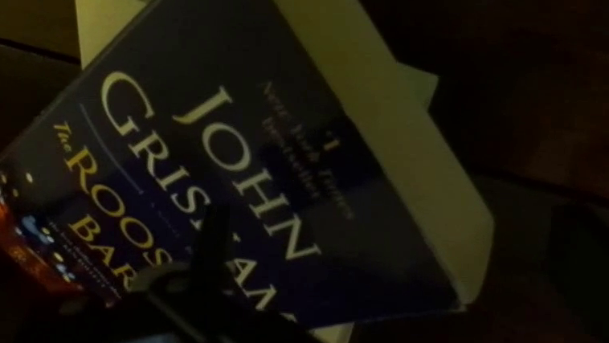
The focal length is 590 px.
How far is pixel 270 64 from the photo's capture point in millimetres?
139

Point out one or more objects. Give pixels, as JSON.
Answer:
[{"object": "dark blue paperback", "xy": [218, 99]}]

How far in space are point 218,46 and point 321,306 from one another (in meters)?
0.079

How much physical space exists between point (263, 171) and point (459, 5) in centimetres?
7.4

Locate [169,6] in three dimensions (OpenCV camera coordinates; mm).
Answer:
(-33, -40, 141)

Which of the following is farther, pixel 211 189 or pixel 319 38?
pixel 211 189

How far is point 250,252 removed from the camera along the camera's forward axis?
6.95 inches

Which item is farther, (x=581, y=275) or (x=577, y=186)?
(x=577, y=186)

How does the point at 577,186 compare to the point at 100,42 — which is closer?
the point at 577,186

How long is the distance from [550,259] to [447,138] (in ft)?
0.161

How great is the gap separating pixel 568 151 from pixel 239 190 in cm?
9.6

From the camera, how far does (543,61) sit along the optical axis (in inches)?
6.56

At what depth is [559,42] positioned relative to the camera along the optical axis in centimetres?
16.2

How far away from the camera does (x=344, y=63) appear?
137 mm

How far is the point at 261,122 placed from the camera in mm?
151

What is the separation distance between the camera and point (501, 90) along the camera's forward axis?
17.6 cm

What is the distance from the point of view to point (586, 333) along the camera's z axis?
20.3cm

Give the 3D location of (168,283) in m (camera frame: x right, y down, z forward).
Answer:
(-0.027, 0.022, 0.115)
